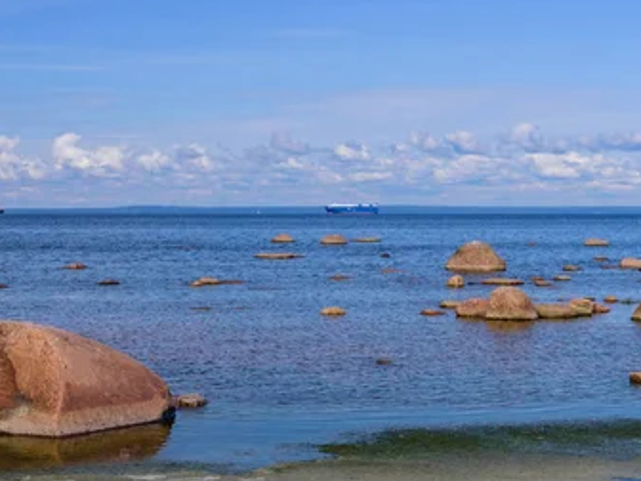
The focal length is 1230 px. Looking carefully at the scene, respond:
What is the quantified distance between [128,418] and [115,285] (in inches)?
2002

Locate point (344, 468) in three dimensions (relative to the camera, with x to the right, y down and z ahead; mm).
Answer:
(445, 4242, 22710)

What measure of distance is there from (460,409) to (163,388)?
7.59 meters

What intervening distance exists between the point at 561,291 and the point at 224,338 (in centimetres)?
3576

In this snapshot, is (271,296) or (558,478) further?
(271,296)

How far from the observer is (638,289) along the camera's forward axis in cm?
7766

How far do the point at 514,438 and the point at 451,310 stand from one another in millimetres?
33448

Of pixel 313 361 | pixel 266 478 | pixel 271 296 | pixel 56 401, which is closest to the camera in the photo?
pixel 266 478

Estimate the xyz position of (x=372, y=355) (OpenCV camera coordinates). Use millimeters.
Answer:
(1765, 3884, 41214)

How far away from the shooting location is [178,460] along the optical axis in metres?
23.6

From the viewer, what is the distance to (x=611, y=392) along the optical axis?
111ft

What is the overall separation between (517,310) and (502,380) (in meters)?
18.8

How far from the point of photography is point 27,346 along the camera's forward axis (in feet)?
87.4

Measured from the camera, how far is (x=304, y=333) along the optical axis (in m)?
48.6

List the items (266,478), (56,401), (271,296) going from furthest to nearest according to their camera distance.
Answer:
(271,296), (56,401), (266,478)

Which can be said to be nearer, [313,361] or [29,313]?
[313,361]

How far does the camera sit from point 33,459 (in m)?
23.9

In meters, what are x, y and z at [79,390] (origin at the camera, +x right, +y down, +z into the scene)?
(-5.21, 3.23, 26.33)

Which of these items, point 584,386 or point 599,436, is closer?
point 599,436

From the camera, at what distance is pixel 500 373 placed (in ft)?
123

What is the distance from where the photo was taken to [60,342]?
26510 mm

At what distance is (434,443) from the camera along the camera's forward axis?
2571cm

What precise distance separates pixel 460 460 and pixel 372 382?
1143cm
